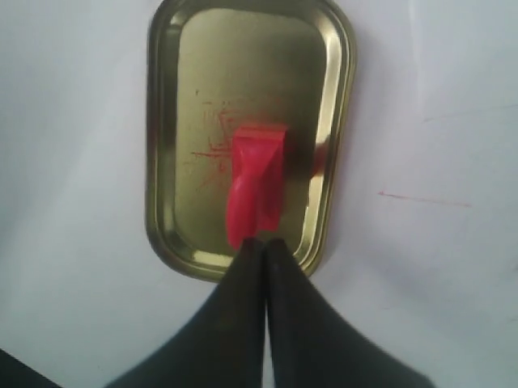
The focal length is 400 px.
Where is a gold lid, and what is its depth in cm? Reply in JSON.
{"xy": [174, 121], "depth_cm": 18.8}
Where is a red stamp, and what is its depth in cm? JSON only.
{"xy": [257, 182], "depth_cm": 14.4}
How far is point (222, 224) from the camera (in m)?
0.20
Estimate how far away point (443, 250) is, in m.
0.18
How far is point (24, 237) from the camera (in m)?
0.22
